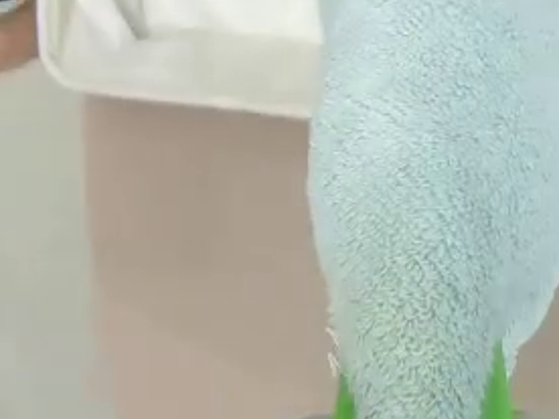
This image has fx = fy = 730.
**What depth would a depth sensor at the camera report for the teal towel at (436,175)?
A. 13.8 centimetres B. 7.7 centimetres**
A.

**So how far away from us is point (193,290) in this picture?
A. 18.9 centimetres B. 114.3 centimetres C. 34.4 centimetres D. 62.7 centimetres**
D.

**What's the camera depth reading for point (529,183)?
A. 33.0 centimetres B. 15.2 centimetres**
B.

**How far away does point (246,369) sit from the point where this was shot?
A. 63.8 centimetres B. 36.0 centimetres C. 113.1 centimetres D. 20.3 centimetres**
A.

